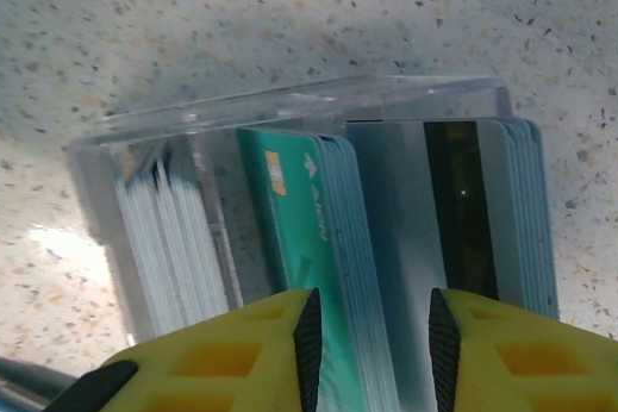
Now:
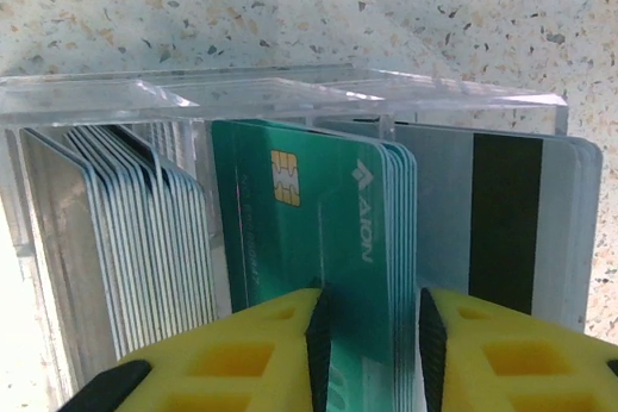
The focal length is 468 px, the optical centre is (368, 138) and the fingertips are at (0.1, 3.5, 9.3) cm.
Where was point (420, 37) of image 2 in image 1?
[499, 46]
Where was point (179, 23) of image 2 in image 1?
[284, 51]
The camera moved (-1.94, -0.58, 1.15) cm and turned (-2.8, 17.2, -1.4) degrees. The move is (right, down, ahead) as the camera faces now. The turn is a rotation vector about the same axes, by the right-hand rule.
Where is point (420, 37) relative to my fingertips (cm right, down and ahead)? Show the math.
In image 1: (499, 46)
Lens distortion: small
With the camera's turn undone = (499, 46) rotated by (2.8, -17.2, 1.4) degrees = (358, 27)
Shift in x = 358 - 420 = -62 px
Pixels from centre = 358 - 368 = -10 px
Depth = (focal length * move right - pixels from centre * move ahead) / shift = (468 * (-1.94) - (-10) * 1.15) / (-62) = (-907.92 - (-11.5)) / (-62) = -896.42 / (-62) = 14.5 cm
Right of the camera = (x - centre x) * depth / focal length = (420 - 368) * 14.5 / 468 = 1.6 cm
Down from the camera = (y - centre y) * depth / focal length = (37 - 138) * 14.5 / 468 = -3.1 cm
Offset = (right, down, depth) - fingertips = (1.6, -3.1, 14.5) - (0.1, 3.5, 9.3) = (1.5, -6.6, 5.2) cm
If I closed now, would that point be between the fingertips? no
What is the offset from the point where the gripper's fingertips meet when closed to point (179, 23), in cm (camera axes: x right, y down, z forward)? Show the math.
In image 1: (284, 51)
Lens distortion: small
With the camera's turn undone = (284, 51) rotated by (2.8, -17.2, 1.4) degrees = (127, 12)
Shift in x = 127 - 179 = -52 px
Pixels from centre = 127 - 368 = -241 px
Depth = (focal length * move right - pixels from centre * move ahead) / shift = (468 * (-1.94) - (-241) * 1.15) / (-52) = (-907.92 - (-277.15)) / (-52) = -630.77 / (-52) = 12.1 cm
Right of the camera = (x - centre x) * depth / focal length = (179 - 368) * 12.1 / 468 = -4.9 cm
Down from the camera = (y - centre y) * depth / focal length = (23 - 138) * 12.1 / 468 = -3.0 cm
Offset = (right, down, depth) - fingertips = (-4.9, -3.0, 12.1) - (0.1, 3.5, 9.3) = (-5.0, -6.5, 2.8) cm
If I closed now, would that point be between the fingertips? no
